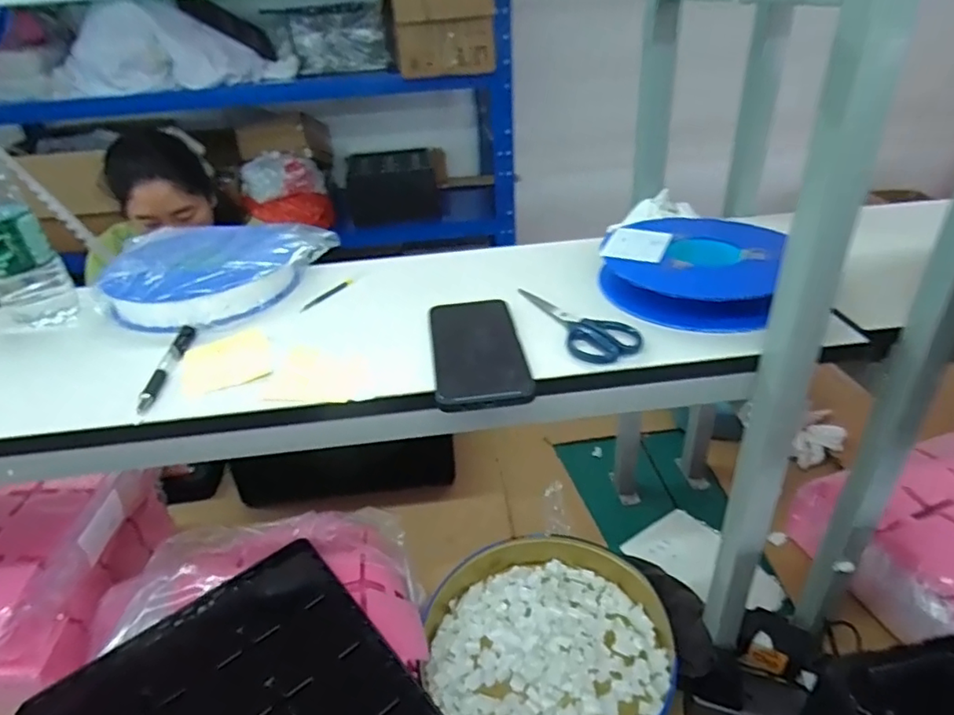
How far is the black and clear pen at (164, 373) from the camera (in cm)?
53.8
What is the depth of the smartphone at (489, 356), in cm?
52.7
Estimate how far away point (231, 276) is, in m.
0.653
